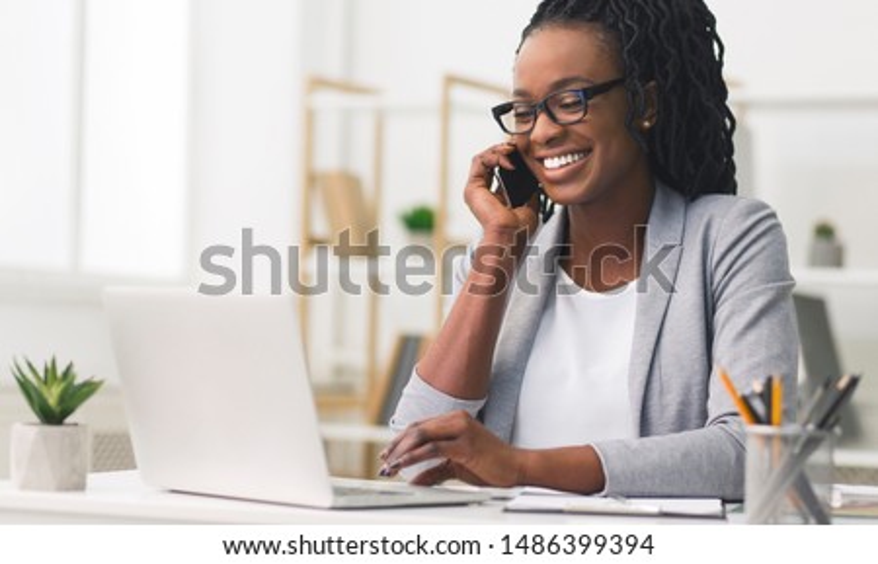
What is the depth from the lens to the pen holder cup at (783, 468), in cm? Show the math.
Edge pixels: (789, 425), (789, 524)
Physical size across the line of sight ≈ 9.3 cm
Apparent size = 524 - 425 = 99 px
Focal length ≈ 2870 px
Depth = focal length × physical size / apparent size = 2870 × 9.3 / 99 = 269.6 cm
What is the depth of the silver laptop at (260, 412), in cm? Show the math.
Edge pixels: (136, 467), (484, 494)
Physical size across the line of sight ≈ 35.2 cm
Apparent size = √((484 - 136)² + (494 - 467)²) = 349 px
Depth = focal length × physical size / apparent size = 2870 × 35.2 / 349 = 289.5 cm
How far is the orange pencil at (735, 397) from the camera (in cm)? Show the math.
Edge pixels: (720, 369), (753, 425)
Physical size across the line of sight ≈ 6.1 cm
Apparent size = √((753 - 720)² + (425 - 369)²) = 65 px
Depth = focal length × physical size / apparent size = 2870 × 6.1 / 65 = 269.3 cm
